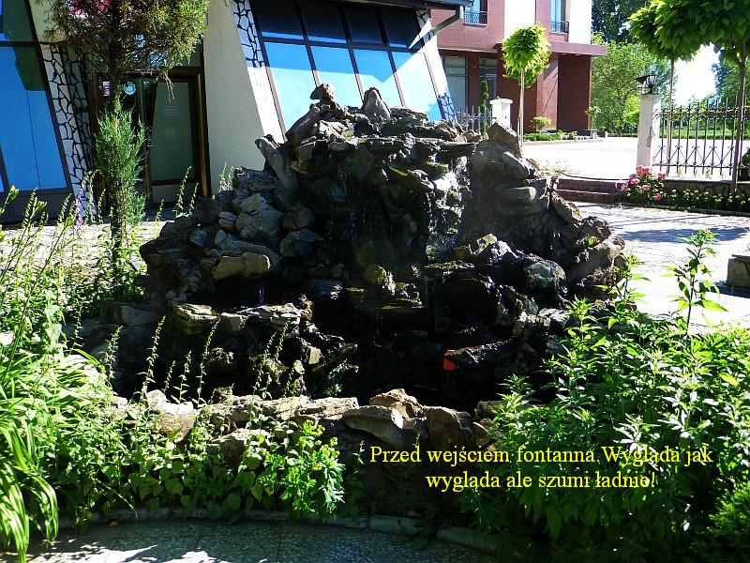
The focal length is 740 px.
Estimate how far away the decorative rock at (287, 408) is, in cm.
330.0
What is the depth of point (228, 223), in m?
5.130
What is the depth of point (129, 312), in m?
4.586
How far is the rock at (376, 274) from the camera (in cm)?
490.0
